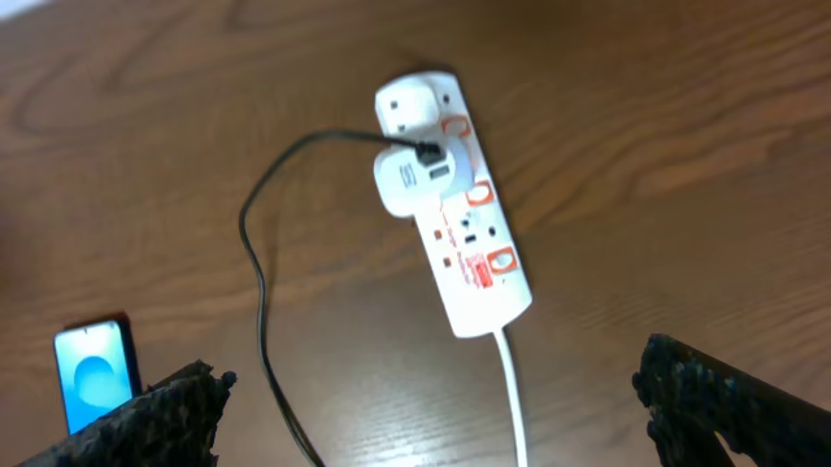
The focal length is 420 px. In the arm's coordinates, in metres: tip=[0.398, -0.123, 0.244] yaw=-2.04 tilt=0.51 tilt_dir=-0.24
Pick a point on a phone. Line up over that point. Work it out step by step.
Phone: pixel (94, 345)
Where the gripper would land: (451, 299)
Gap right in the picture: about -0.325 m
Gap up in the picture: about -0.051 m
Picture right, in the arm's axes = (cos(yaw), sin(yaw)) = (cos(-2.04), sin(-2.04)) = (-0.452, -0.892)
Picture up, in the arm's axes = (-sin(yaw), cos(yaw)) = (0.892, -0.452)
Move = gap right * picture right + gap up * picture up = -0.325 * (-0.452, -0.892) + (-0.051) * (0.892, -0.452) = (0.101, 0.313) m
Goal = tip + move = (0.398, -0.123) + (0.101, 0.313) = (0.499, 0.190) m
Length of the move = sqrt(0.101^2 + 0.313^2) = 0.329 m
Lined up already (within 0.02 m)? 0.329 >= 0.02, so no
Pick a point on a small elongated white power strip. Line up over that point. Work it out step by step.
Small elongated white power strip: pixel (436, 190)
Where the gripper would land: (451, 299)
Gap right in the picture: about -0.009 m
Gap up in the picture: about 0.077 m
Picture right, in the arm's axes = (cos(yaw), sin(yaw)) = (cos(-2.04), sin(-2.04)) = (-0.452, -0.892)
Picture up, in the arm's axes = (-sin(yaw), cos(yaw)) = (0.892, -0.452)
Move = gap right * picture right + gap up * picture up = -0.009 * (-0.452, -0.892) + 0.077 * (0.892, -0.452) = (0.073, -0.027) m
Goal = tip + move = (0.398, -0.123) + (0.073, -0.027) = (0.471, -0.150) m
Length of the move = sqrt(0.073^2 + (-0.027)^2) = 0.078 m
Lined up already (within 0.02 m)? 0.078 >= 0.02, so no
